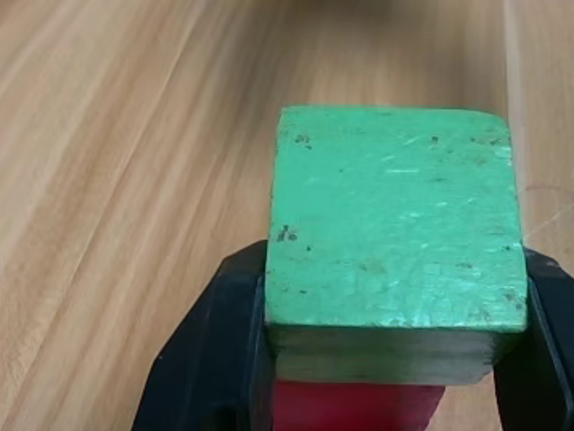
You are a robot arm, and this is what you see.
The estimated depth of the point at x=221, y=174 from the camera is 0.22 meters.
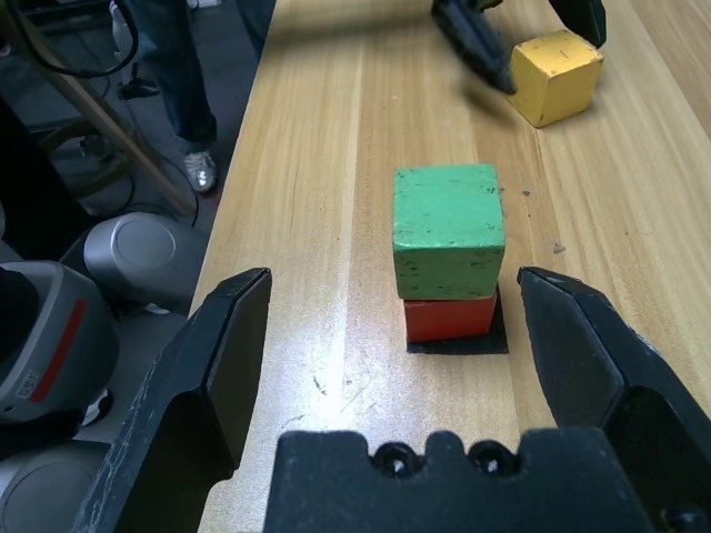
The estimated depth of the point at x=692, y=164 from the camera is 0.25 meters.
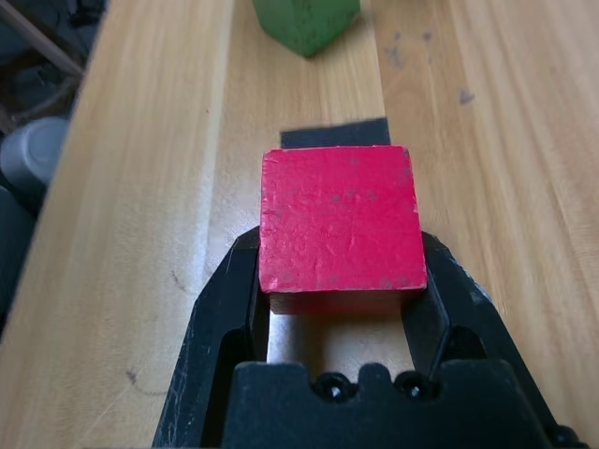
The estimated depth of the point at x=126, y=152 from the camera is 0.18 meters.
